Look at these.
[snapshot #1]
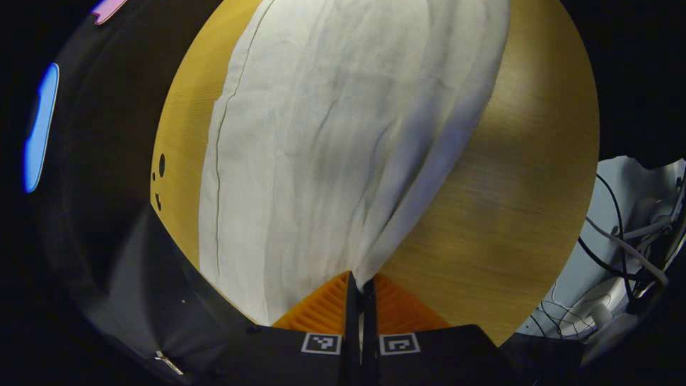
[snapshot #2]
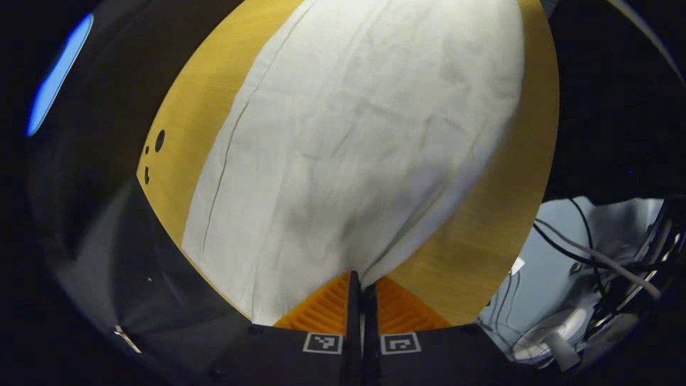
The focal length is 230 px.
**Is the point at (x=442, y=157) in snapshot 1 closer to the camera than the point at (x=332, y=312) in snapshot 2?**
No

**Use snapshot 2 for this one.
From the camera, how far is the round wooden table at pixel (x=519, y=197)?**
~0.135 metres

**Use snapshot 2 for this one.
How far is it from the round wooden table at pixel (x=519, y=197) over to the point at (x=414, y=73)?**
~0.152 metres

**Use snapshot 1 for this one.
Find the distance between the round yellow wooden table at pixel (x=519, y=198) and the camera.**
~0.101 metres

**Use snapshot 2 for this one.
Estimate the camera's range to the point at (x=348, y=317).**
~0.096 metres

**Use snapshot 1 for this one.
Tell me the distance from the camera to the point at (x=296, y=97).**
~0.169 metres

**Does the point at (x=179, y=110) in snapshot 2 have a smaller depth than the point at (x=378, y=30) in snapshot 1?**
No

